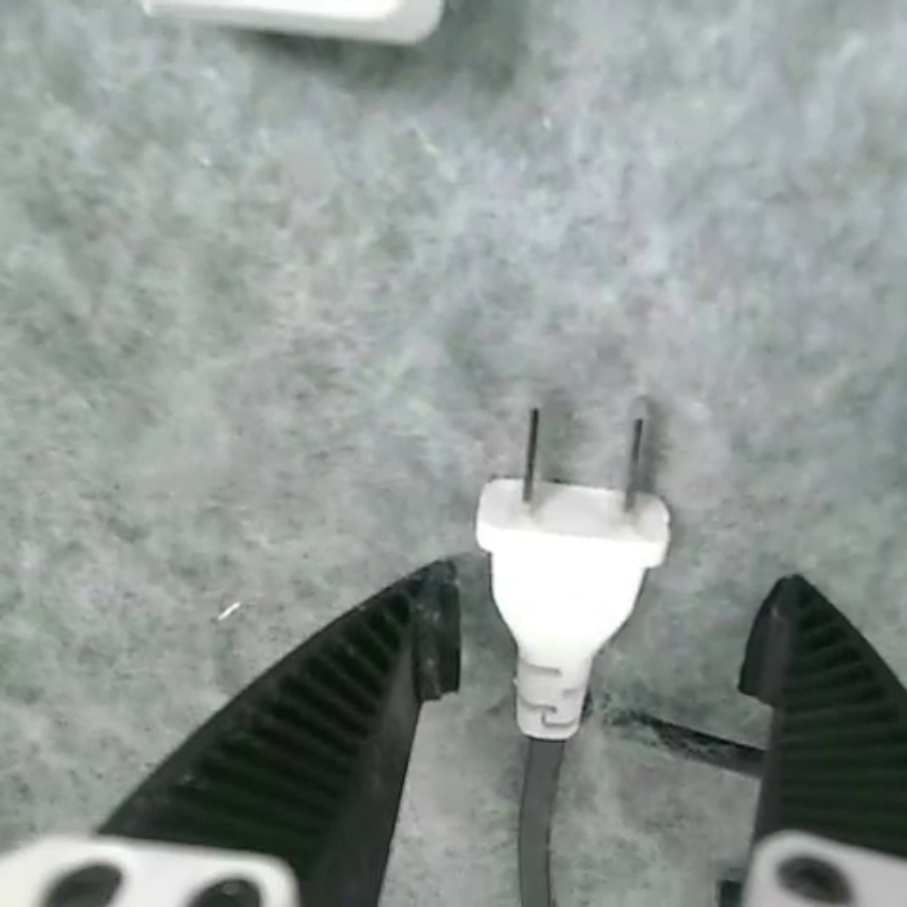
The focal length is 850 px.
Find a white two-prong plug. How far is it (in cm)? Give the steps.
Pixel: (571, 548)
Edge pixels: (492, 587), (665, 549)
Size in the image = √((665 - 492)² + (587 - 549)²) = 177 px
Physical size ≈ 2.4 cm
Distance from the camera = focal length · physical size / size in the image = 850 · 2.4 / 177 = 11.5 cm
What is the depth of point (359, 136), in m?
0.098
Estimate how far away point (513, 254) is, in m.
0.103
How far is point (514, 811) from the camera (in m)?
0.147
